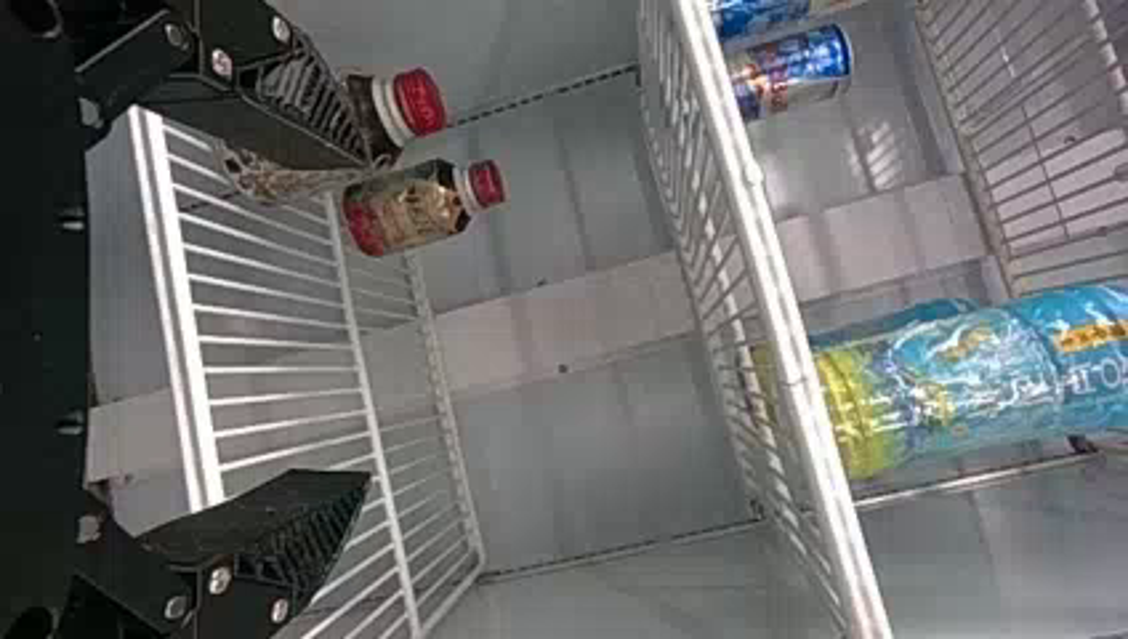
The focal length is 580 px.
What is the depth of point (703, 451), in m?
0.587
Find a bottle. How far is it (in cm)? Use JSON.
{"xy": [413, 206], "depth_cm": 46.3}
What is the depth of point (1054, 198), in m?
0.464
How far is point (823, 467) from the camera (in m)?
0.233
